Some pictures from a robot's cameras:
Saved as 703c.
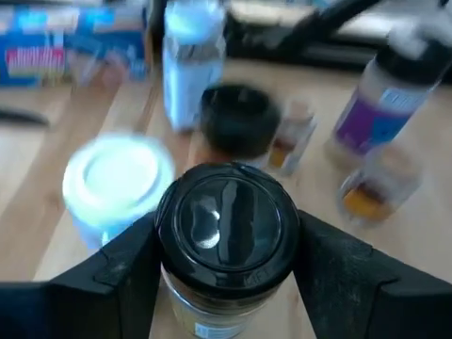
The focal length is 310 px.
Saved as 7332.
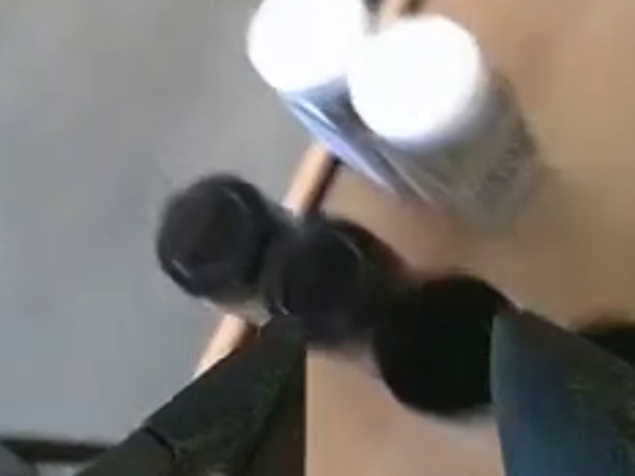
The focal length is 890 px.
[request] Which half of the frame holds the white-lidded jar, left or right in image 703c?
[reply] left
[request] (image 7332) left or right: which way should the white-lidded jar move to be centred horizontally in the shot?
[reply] left
